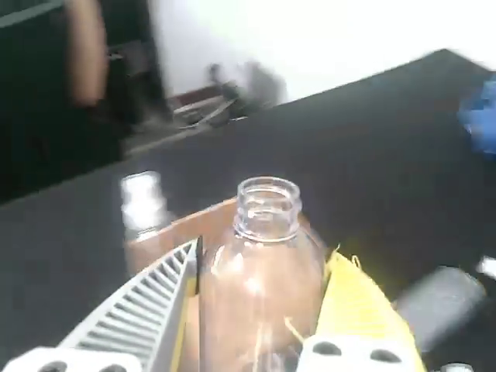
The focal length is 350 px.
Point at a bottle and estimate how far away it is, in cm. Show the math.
Position in the image: (262, 282)
Edges: (201, 274), (322, 274)
Apparent span = 322 - 201 = 121 px
Actual span ≈ 3.8 cm
Depth = focal length * actual span / apparent span = 350 * 3.8 / 121 = 11.0 cm
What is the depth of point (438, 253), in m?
0.370
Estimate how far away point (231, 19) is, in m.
1.335
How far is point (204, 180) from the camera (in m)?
0.472
